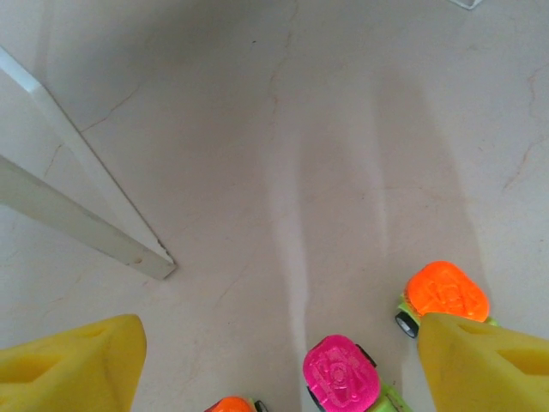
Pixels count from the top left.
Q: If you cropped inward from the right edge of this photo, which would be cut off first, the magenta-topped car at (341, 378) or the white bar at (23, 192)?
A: the magenta-topped car
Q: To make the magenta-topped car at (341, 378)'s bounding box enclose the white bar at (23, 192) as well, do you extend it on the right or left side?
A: left
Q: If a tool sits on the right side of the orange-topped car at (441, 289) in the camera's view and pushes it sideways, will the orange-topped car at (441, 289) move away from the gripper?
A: no
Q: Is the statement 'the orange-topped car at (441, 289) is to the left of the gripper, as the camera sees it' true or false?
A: false
